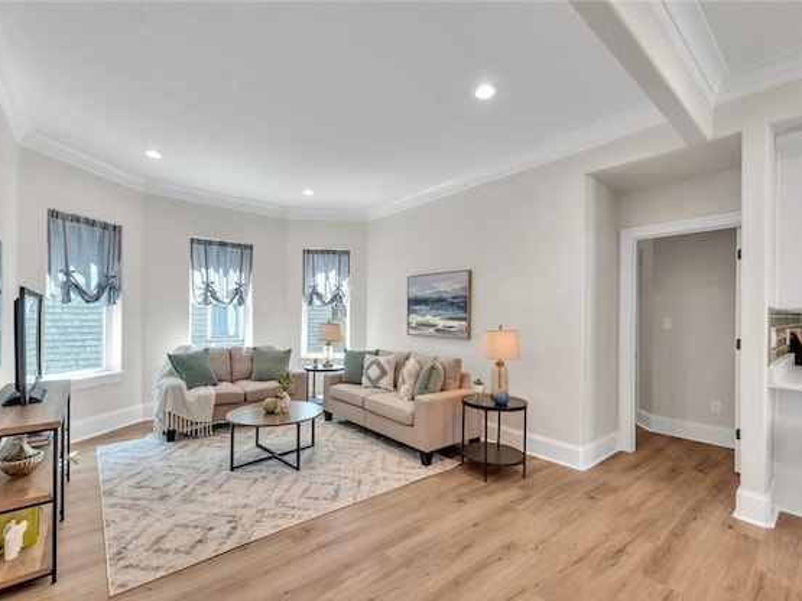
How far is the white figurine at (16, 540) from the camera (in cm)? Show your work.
Endpoints: (15, 521), (5, 561)
Physical size ≈ 20.4 cm
Apparent size = sqrt((15 - 5)^2 + (561 - 521)^2) = 41 px
Focal length ≈ 400 px
Distance = focal length * physical size / apparent size = 400 * 20.4 / 41 = 199.0 cm
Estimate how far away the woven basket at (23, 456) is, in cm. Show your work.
Endpoints: (30, 441), (3, 473)
Physical size ≈ 21.3 cm
Apparent size = sqrt((30 - 3)^2 + (473 - 441)^2) = 42 px
Distance = focal length * physical size / apparent size = 400 * 21.3 / 42 = 202.9 cm
